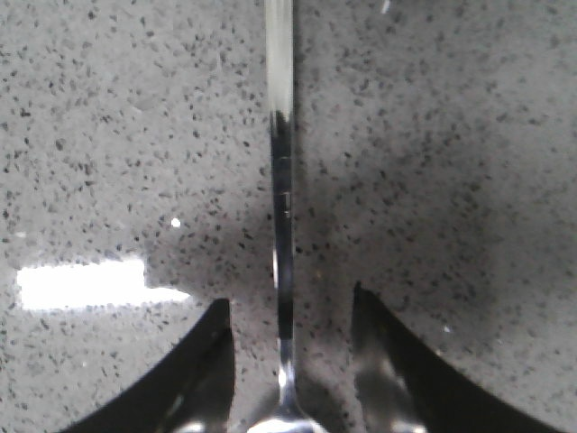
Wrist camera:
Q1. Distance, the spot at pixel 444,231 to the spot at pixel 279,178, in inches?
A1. 2.3 inches

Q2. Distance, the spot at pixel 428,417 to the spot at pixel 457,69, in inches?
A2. 4.4 inches

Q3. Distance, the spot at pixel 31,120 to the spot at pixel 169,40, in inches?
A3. 2.0 inches

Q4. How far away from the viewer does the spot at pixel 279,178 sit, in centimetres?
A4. 14.4 centimetres, roughly.

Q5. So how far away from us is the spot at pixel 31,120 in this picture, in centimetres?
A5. Somewhere near 14.2 centimetres.

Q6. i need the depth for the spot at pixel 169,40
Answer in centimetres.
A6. Around 14.0 centimetres.

